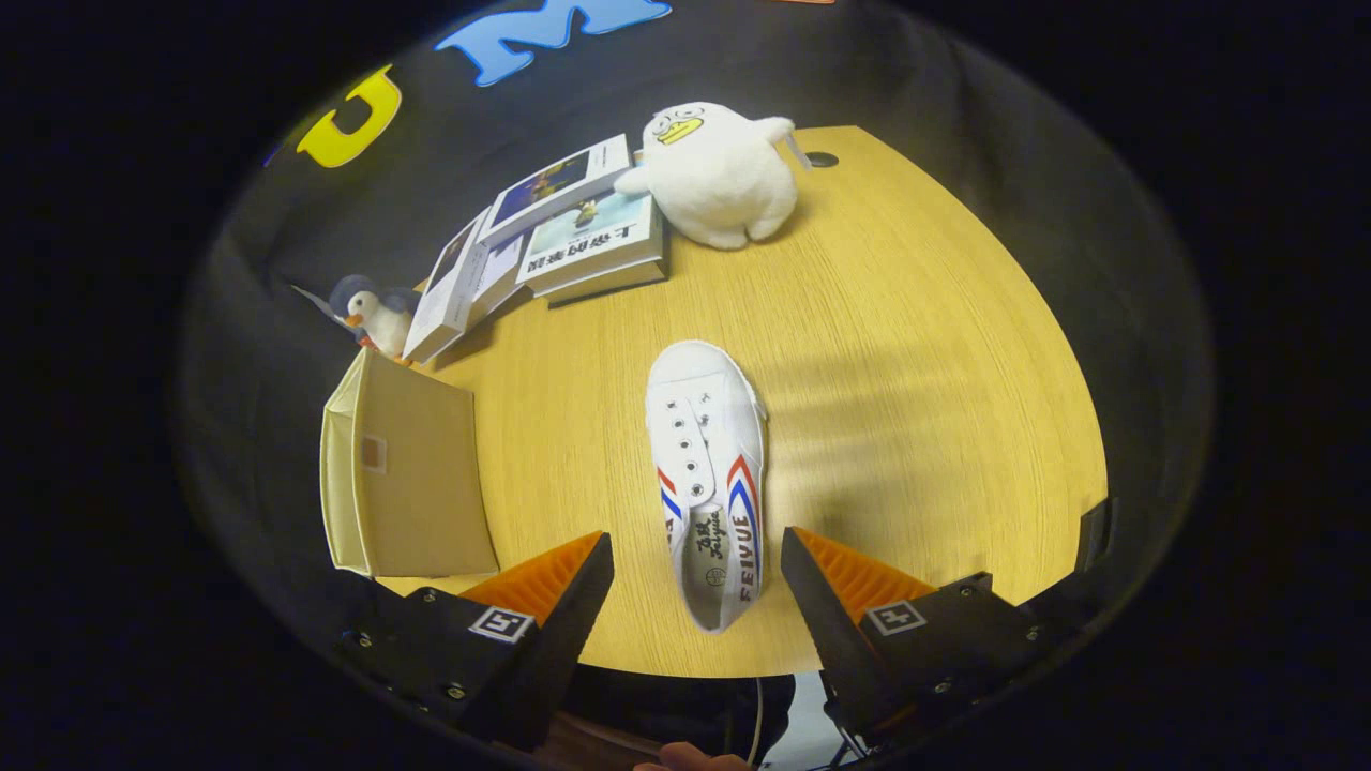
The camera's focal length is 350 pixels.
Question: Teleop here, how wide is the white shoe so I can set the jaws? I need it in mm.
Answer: 75

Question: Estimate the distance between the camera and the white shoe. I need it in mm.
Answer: 240

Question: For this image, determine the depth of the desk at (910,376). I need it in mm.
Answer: 258

